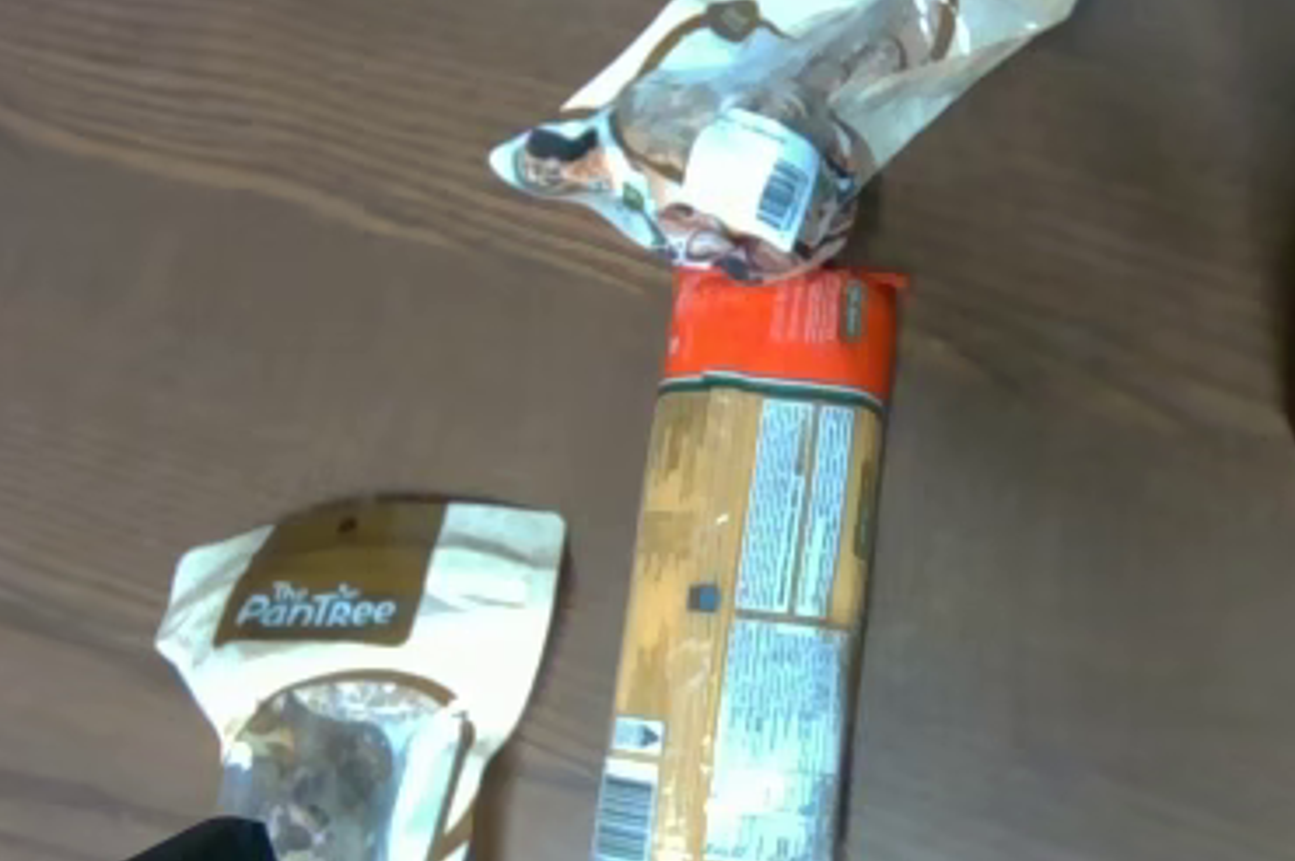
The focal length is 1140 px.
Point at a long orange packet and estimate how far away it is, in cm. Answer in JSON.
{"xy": [754, 547], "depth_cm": 39.1}
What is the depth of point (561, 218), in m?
0.461
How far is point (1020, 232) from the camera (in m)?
0.447
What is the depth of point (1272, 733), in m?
0.402
